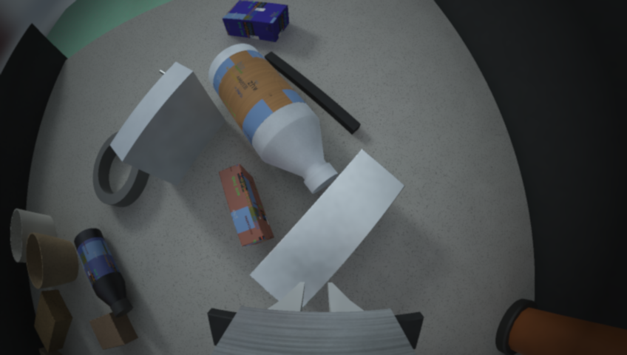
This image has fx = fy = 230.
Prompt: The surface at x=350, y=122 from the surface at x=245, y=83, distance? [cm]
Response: 12.3cm

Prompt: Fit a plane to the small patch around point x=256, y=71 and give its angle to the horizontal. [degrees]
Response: 16 deg

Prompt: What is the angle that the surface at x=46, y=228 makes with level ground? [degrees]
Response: 89 deg

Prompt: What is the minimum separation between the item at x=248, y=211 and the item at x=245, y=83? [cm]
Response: 1.9cm

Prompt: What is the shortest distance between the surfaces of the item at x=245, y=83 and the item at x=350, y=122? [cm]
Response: 1.9cm

